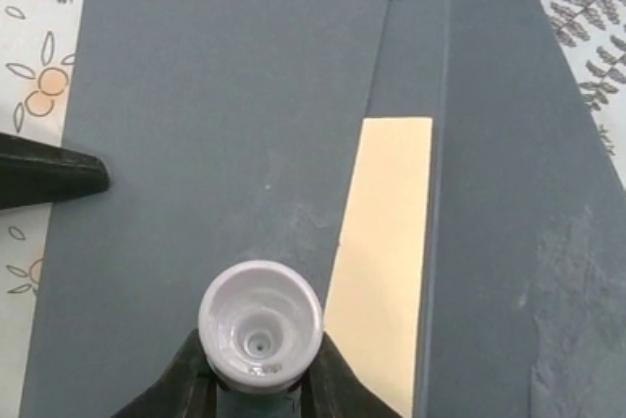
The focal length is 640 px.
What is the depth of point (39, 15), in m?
0.197
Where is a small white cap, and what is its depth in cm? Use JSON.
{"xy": [259, 323], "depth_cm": 10.2}
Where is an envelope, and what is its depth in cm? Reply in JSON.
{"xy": [233, 72], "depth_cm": 18.6}
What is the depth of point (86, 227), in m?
0.183
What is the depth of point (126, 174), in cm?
18.4
